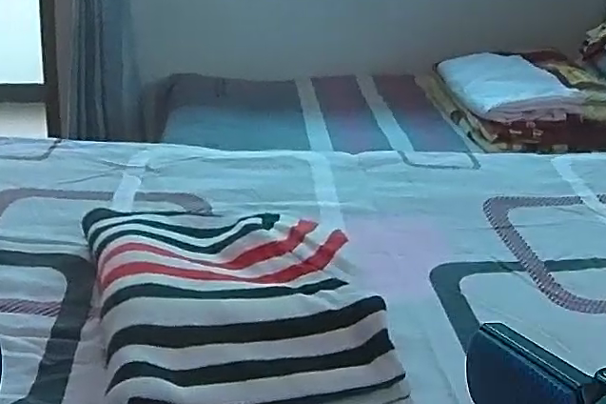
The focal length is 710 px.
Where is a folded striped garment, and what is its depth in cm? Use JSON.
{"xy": [245, 323], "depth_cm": 51.7}
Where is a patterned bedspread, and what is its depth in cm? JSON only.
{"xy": [568, 261], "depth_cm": 67.8}
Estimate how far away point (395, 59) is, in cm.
237.0
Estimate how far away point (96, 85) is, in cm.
221.1
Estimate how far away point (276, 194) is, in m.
0.845
